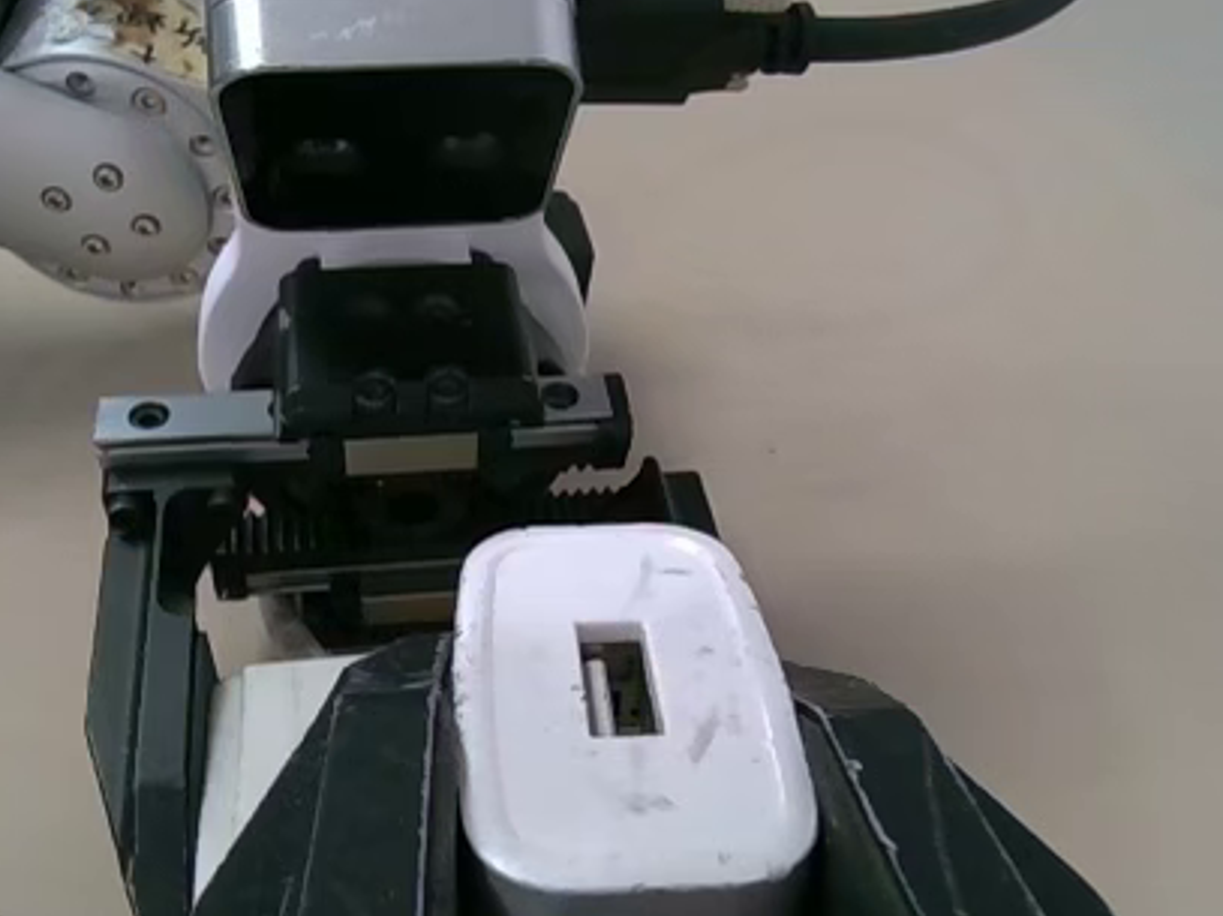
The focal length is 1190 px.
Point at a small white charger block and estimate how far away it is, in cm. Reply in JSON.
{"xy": [635, 794], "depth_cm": 7.3}
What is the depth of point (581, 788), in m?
0.073
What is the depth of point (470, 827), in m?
0.072
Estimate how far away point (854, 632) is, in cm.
20.8
